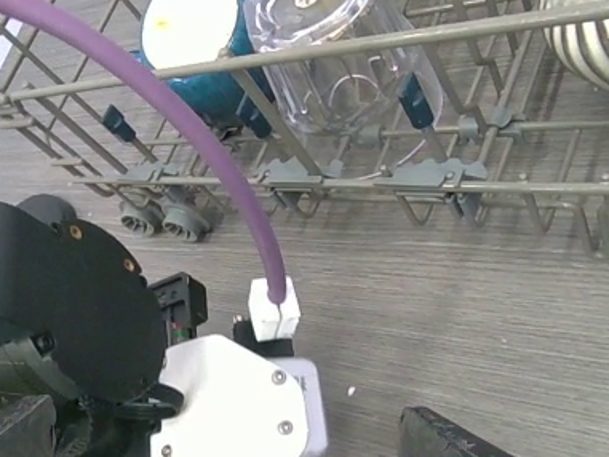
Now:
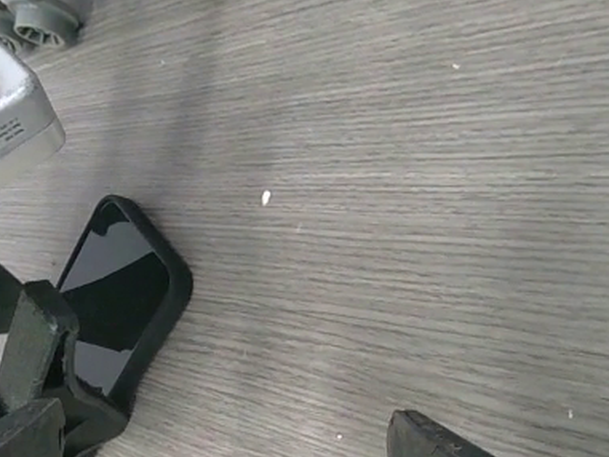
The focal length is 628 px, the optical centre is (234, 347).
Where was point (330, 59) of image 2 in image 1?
[414, 312]
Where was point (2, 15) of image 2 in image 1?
[151, 208]
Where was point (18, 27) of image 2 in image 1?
[166, 222]
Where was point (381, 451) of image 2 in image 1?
out of view
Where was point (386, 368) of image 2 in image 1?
out of view
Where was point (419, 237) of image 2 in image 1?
hidden
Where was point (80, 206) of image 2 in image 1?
hidden
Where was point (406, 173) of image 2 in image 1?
[462, 398]
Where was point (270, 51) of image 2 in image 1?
[369, 294]
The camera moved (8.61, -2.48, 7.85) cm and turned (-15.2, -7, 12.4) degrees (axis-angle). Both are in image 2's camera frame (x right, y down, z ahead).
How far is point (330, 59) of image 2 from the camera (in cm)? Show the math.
In image 1: (414, 312)
Lens distortion: small
Without the rotation = (414, 312) rotated by (15.2, 7, -12.4) degrees = (482, 82)
Disparity in x = 482 - 330 = 152 px
Pixels from centre = 482 - 234 = 248 px
Depth = (focal length * move right - pixels from centre * move ahead) / disparity = (628 * 8.61 - 248 * 7.85) / 152 = (5407.08 - 1946.8) / 152 = 3460.28 / 152 = 22.8 cm
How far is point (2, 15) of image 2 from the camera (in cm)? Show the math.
In image 1: (151, 208)
Lens distortion: small
Without the rotation = (151, 208) rotated by (15.2, 7, -12.4) degrees = (175, 37)
Disparity in x = 175 - 2 = 173 px
Pixels from centre = 175 - 234 = -59 px
Depth = (focal length * move right - pixels from centre * move ahead) / disparity = (628 * 8.61 - (-59) * 7.85) / 173 = (5407.08 - (-463.15)) / 173 = 5870.23 / 173 = 33.9 cm
